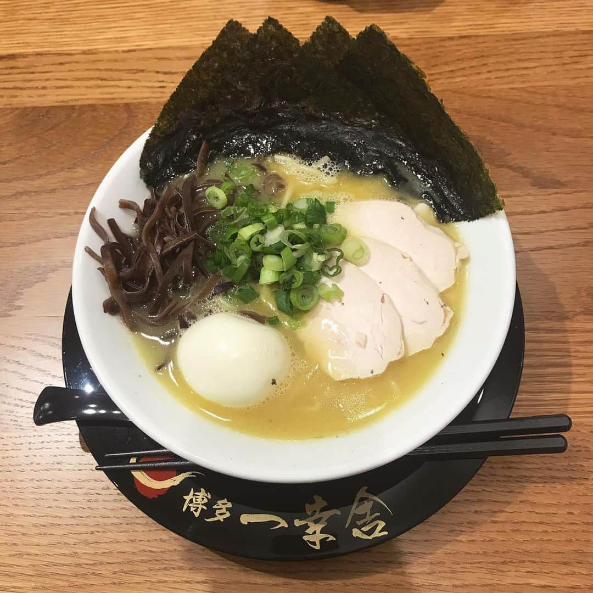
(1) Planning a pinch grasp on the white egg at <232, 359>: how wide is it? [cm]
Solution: 4.3 cm
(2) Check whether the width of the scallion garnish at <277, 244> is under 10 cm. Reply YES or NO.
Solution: YES
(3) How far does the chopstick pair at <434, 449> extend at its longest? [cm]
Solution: 21.2 cm
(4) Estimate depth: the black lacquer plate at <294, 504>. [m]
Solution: 0.318 m
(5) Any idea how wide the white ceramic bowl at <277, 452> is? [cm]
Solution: 18.5 cm
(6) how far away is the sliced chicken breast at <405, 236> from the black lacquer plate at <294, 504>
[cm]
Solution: 14.6 cm
